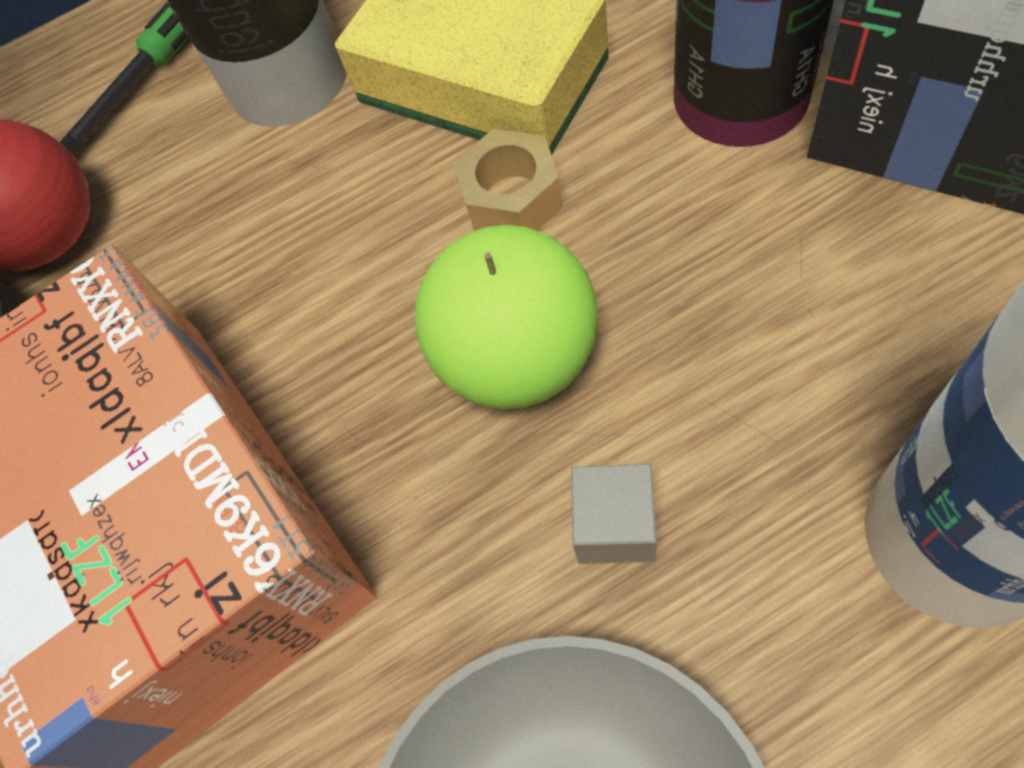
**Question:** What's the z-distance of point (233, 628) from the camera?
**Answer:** Maybe 9.7 in.

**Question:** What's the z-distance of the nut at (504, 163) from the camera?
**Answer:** Maybe 14.3 in.

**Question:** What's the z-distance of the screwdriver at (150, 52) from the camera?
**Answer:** Maybe 16.5 in.

